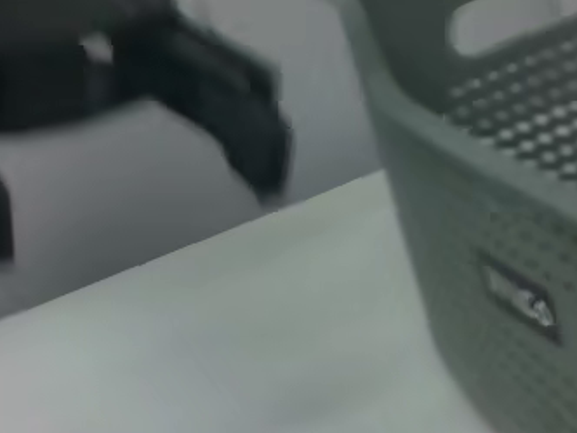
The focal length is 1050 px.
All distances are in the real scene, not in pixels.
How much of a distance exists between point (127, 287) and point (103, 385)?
0.125 m

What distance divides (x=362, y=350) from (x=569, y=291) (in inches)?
9.64

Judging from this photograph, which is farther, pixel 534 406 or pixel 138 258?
pixel 138 258

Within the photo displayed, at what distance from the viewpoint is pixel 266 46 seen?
2.624 ft

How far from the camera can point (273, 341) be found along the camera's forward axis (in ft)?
1.929

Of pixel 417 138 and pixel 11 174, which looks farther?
pixel 11 174

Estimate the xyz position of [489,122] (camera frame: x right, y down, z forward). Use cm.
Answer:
(10.2, -4.7, 54.4)

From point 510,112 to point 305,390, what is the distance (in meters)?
0.176

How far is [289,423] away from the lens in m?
0.510

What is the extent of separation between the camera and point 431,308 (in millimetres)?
476

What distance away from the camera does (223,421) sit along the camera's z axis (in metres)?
0.529

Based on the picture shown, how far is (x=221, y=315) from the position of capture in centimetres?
63.5

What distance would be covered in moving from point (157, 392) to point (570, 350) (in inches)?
11.69

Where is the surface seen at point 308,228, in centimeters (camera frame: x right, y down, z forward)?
(1.4, 0.8, 71.4)

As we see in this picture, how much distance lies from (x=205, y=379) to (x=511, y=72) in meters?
0.227

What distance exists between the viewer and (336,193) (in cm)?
75.8

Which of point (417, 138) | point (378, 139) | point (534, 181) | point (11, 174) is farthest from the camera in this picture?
point (11, 174)

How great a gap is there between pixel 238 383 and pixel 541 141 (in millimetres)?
203

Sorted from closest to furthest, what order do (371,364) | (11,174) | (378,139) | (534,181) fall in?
(534,181) → (378,139) → (371,364) → (11,174)

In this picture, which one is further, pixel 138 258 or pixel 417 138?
pixel 138 258

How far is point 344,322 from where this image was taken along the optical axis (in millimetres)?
583

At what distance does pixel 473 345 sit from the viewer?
43.1cm

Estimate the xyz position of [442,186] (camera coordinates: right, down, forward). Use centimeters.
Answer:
(5.6, -1.1, 38.8)
